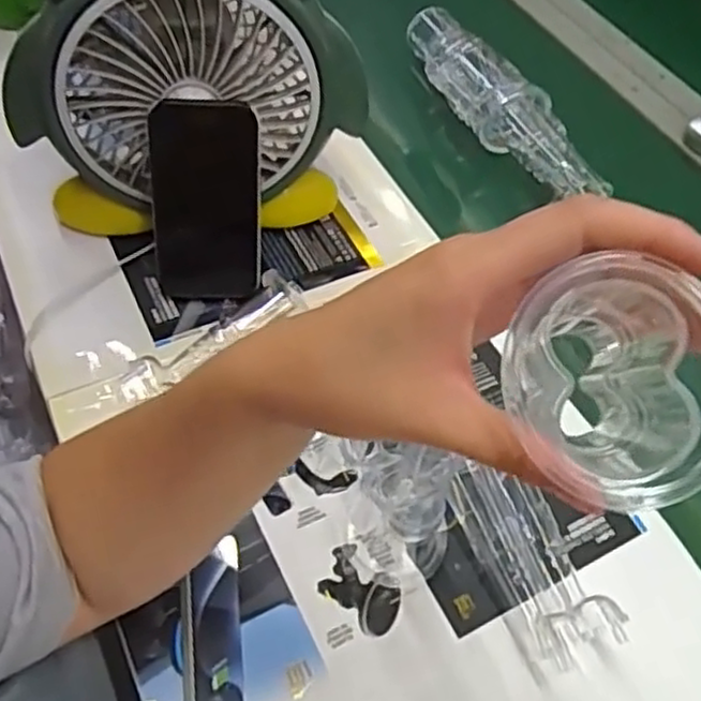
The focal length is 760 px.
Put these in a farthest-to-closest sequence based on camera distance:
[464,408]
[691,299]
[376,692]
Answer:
[376,692], [464,408], [691,299]

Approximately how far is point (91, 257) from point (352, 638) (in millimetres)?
356

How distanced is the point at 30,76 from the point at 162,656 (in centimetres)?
38.6

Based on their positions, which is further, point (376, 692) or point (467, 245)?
point (376, 692)

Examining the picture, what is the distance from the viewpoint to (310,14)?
1.685ft

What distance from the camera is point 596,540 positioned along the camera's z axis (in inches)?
19.87

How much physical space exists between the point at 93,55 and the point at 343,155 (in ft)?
0.814

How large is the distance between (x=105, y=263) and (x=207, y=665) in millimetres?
320

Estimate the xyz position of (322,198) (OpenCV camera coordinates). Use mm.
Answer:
(-24, -126, 619)

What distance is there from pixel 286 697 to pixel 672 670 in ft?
0.745

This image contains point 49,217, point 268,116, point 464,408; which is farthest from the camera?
point 49,217

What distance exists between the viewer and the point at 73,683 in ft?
1.825

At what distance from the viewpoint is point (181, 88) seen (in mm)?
512

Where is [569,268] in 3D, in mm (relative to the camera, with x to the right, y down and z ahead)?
(64, -24, 223)

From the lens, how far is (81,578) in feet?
1.259

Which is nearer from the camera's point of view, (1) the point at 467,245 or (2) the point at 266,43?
(1) the point at 467,245

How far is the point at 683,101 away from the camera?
84.0cm

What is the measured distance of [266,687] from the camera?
17.19 inches

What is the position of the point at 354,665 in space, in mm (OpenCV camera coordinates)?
(2, 178, 447)

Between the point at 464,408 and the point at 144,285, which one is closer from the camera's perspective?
the point at 464,408

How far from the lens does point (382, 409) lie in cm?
24.4

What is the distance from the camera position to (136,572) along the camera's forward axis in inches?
15.13

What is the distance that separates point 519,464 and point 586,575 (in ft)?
0.952
